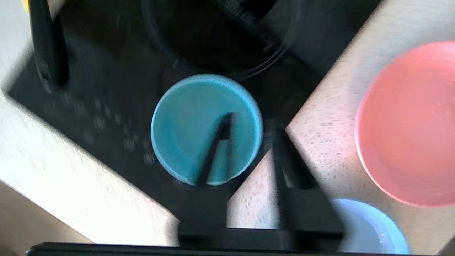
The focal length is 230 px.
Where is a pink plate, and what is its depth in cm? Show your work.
Position in the image: (405, 122)
Edges: (405, 53), (405, 202)
Apparent size = 202 - 53 = 149 px
Physical size ≈ 17.2 cm
Distance = focal length * physical size / apparent size = 230 * 17.2 / 149 = 26.6 cm
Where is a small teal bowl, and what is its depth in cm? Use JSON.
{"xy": [207, 96], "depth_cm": 26.9}
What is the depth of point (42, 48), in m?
0.267
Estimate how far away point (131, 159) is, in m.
0.295
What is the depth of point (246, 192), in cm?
30.2
